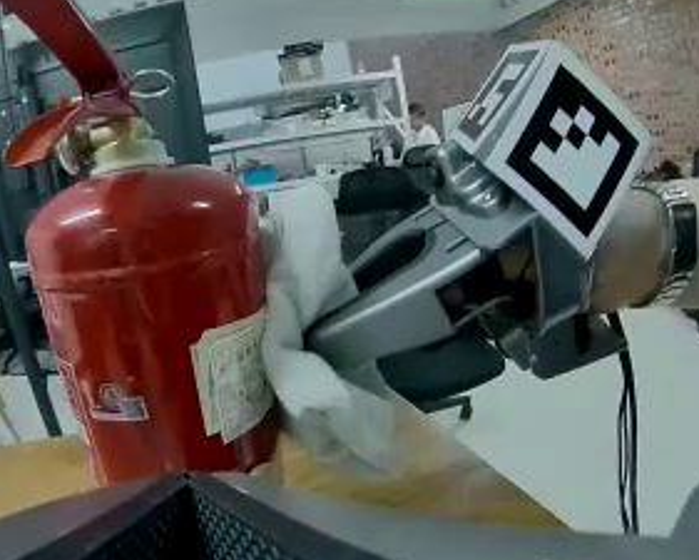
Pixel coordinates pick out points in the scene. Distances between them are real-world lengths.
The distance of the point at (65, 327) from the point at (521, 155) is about 8.2 in.
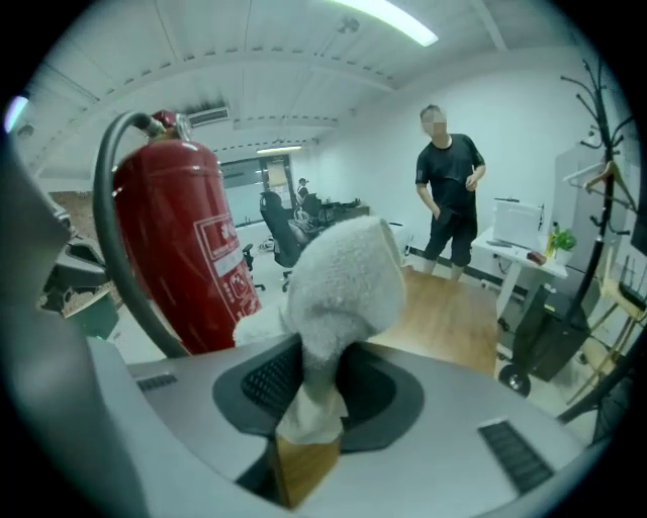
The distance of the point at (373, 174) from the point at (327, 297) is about 128.4 in.
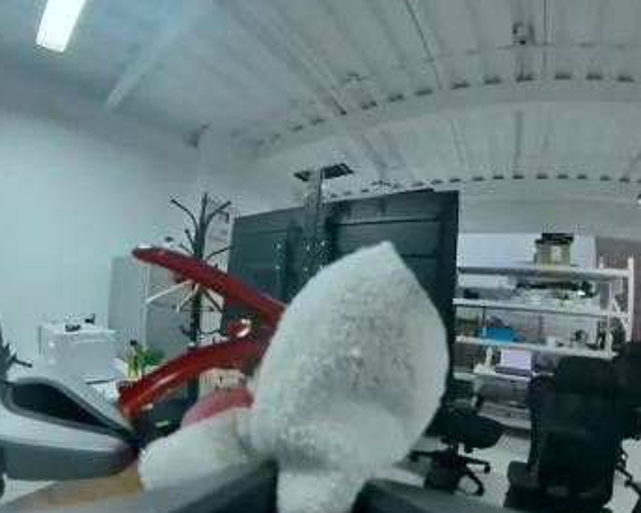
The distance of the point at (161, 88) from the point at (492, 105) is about 99.5 in.
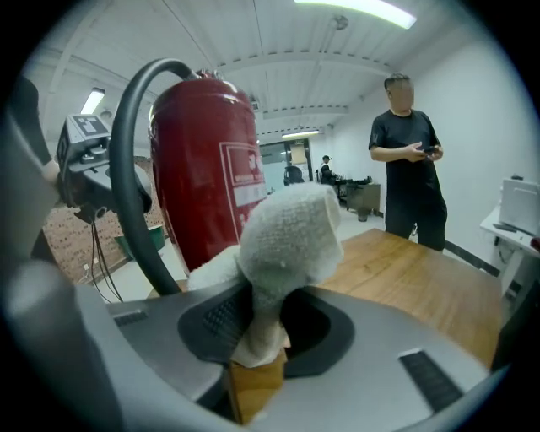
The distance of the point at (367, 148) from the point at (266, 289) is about 145.2 in.
